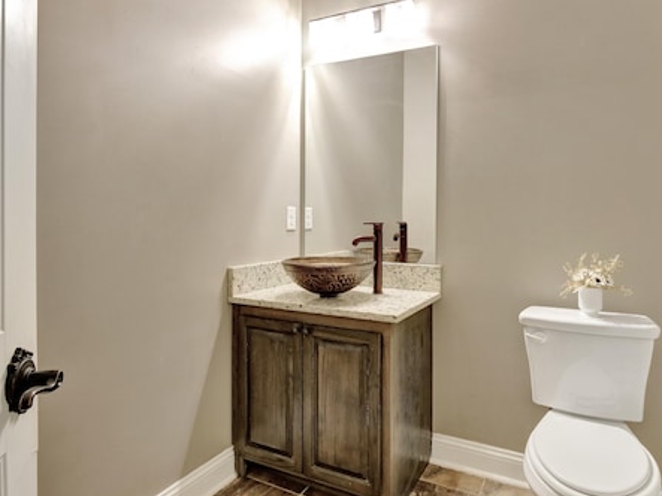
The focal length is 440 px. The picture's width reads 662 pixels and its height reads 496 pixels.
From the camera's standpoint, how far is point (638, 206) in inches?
68.4

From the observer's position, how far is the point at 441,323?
7.17 feet

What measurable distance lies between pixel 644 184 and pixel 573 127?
0.37 m

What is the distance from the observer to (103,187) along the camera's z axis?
5.01 feet

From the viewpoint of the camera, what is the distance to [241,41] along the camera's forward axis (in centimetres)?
204

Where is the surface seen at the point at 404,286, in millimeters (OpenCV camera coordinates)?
(381, 191, 2257)

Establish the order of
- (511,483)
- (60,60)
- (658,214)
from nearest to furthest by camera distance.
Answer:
(60,60) < (658,214) < (511,483)

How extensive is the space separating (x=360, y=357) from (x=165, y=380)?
776mm

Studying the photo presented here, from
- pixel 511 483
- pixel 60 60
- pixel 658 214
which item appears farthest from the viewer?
pixel 511 483

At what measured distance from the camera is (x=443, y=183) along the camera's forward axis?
2133 millimetres

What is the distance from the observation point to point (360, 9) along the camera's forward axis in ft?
7.35

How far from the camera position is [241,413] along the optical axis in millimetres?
2108

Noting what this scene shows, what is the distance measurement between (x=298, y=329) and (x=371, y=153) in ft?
3.35

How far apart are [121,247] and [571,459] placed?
1657 millimetres

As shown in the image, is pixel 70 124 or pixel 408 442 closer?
pixel 70 124

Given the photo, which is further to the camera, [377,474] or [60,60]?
[377,474]

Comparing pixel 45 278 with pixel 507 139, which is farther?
pixel 507 139

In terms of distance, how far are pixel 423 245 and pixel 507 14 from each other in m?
1.15

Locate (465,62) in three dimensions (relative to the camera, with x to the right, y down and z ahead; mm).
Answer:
(654, -904, 2045)

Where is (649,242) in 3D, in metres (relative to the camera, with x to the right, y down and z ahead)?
(1.30, -0.02, 1.73)

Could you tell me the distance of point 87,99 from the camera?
1.46m

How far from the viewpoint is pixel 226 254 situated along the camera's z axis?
204cm

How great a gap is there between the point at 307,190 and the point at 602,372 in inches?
65.2
